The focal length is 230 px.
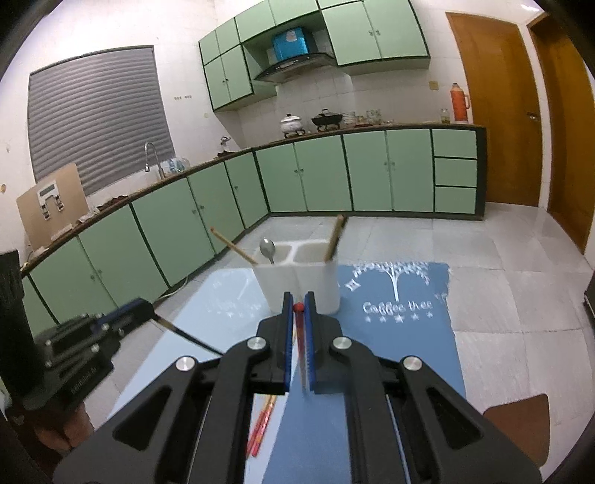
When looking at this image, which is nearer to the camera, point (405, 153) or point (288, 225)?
point (405, 153)

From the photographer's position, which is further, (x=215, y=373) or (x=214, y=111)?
(x=214, y=111)

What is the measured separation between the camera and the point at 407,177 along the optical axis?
1.635 m

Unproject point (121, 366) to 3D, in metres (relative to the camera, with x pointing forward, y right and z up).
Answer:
(0.920, -1.077, -0.746)

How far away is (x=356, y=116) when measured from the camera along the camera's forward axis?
172.1 centimetres

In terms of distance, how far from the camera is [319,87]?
6.629ft

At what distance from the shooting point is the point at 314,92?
2076mm

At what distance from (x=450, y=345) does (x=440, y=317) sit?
0.064 meters

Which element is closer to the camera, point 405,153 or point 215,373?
point 215,373

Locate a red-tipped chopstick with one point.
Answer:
[299,335]

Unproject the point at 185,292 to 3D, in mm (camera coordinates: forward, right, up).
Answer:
(1517, -838, -358)

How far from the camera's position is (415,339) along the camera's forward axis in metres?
0.313

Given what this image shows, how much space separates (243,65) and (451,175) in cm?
222.6

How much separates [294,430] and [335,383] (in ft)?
0.839

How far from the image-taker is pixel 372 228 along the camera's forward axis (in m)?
1.771

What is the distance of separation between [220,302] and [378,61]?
199.0cm

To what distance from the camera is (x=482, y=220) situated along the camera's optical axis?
1463 millimetres

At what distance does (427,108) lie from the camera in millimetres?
1643
